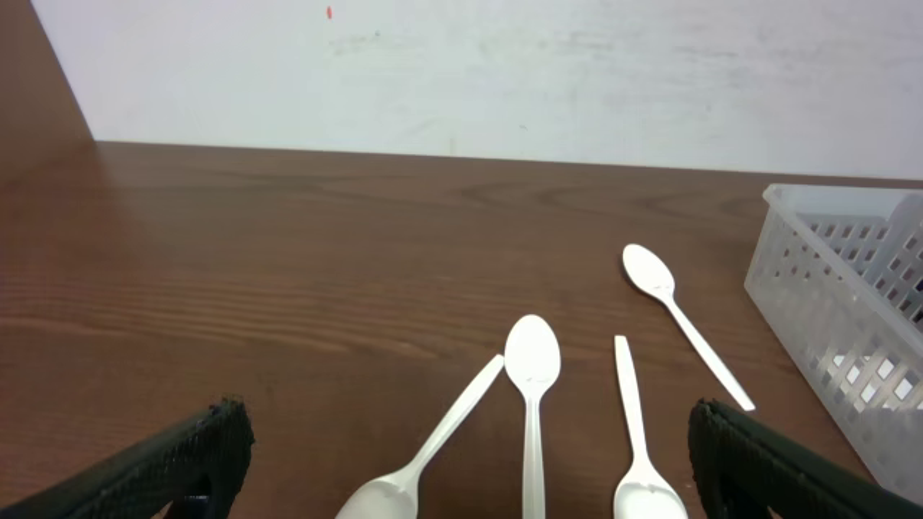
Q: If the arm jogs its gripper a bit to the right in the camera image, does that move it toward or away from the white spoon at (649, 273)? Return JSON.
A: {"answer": "toward"}
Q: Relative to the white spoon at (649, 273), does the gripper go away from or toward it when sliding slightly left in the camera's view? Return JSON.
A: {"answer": "away from"}
